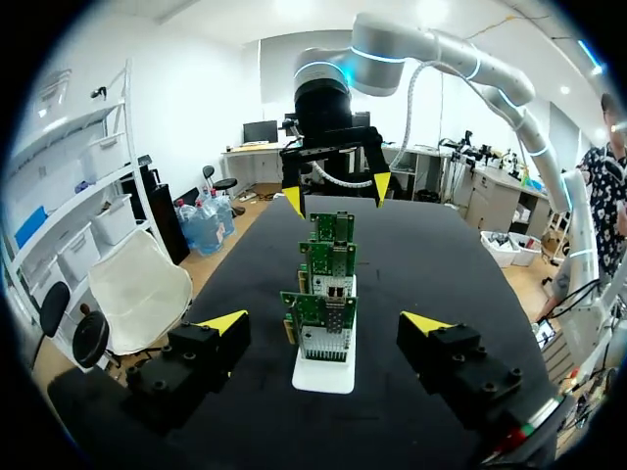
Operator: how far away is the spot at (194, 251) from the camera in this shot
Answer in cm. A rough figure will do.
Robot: 175
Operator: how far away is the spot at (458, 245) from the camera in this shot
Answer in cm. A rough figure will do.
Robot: 47
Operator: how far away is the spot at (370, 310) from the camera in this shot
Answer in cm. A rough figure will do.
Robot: 32
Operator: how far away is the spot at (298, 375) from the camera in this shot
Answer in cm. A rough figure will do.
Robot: 23
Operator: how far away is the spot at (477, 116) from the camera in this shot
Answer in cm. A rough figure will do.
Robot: 198
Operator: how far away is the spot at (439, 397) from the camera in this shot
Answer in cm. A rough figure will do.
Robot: 18
